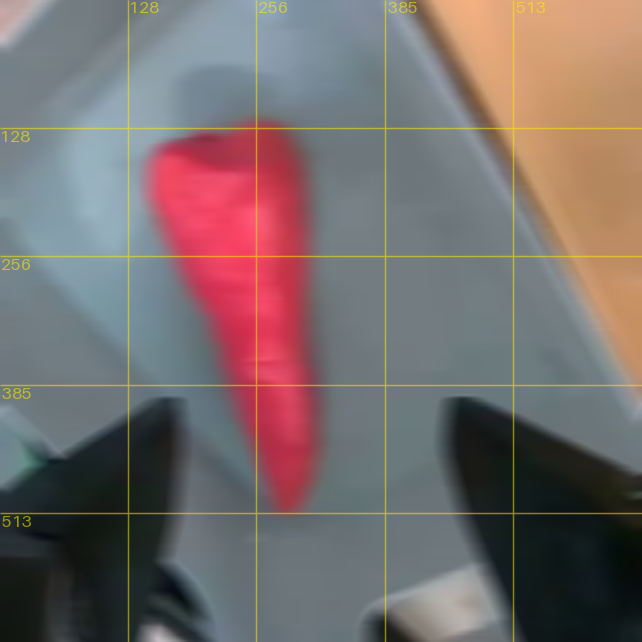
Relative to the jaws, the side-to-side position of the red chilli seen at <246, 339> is 1.5 centimetres to the left.
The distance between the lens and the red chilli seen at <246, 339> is 17.6 centimetres.
